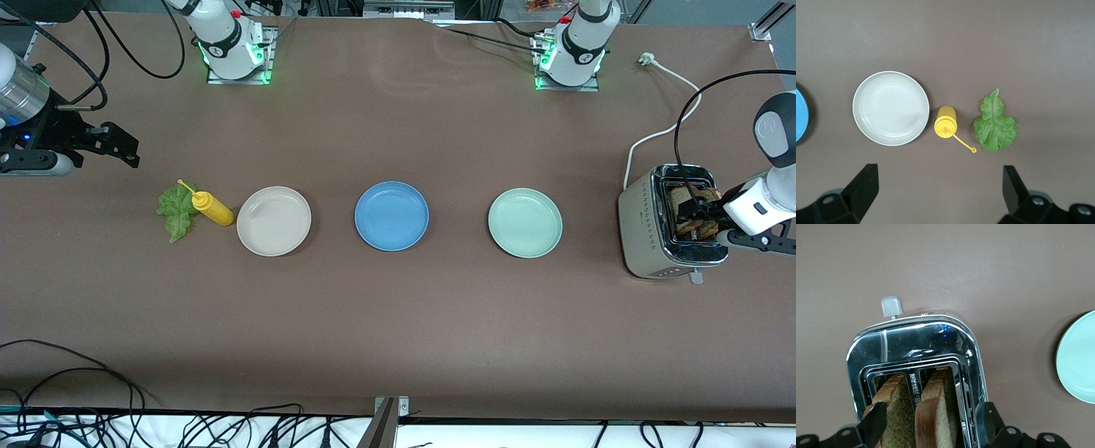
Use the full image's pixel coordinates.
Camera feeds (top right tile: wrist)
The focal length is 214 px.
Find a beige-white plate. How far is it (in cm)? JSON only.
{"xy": [890, 108], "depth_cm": 56.9}
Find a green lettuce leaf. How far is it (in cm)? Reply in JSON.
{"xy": [995, 125], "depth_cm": 57.7}
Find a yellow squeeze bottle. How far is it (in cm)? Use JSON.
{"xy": [945, 121], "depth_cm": 43.7}
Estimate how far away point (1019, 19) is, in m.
0.56
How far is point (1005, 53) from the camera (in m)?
0.57
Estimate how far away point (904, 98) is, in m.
0.57
